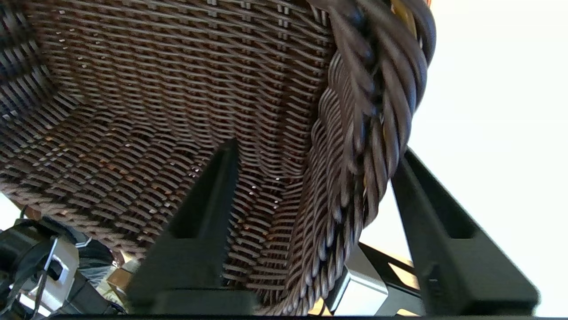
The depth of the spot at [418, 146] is 29 centimeters.
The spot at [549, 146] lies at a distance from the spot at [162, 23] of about 35 centimeters.
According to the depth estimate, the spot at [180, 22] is 23 centimeters from the camera.
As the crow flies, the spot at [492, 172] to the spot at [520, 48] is 12 centimeters.
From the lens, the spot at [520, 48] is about 22 centimeters away.
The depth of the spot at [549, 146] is 25 centimeters.
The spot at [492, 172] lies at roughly 28 centimeters from the camera.
